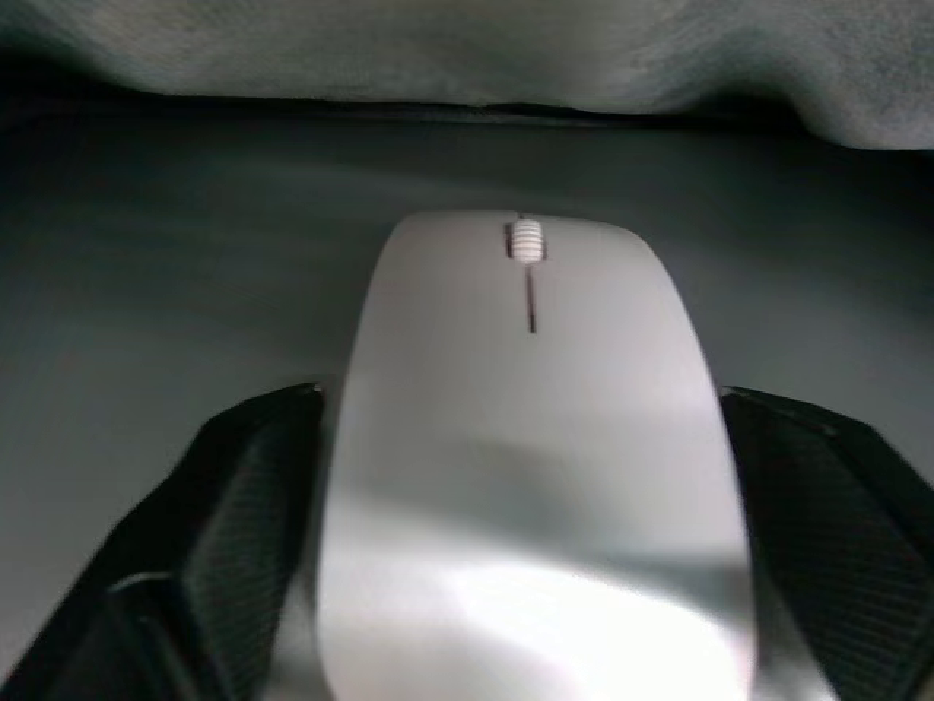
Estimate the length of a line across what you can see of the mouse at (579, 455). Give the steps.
Real size: about 5.3 cm
Edge pixels: (333, 455), (730, 455)
Size in the image = 730 - 333 = 397 px
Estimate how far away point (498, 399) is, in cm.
7.9
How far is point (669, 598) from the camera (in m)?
0.07
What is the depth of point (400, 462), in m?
0.07
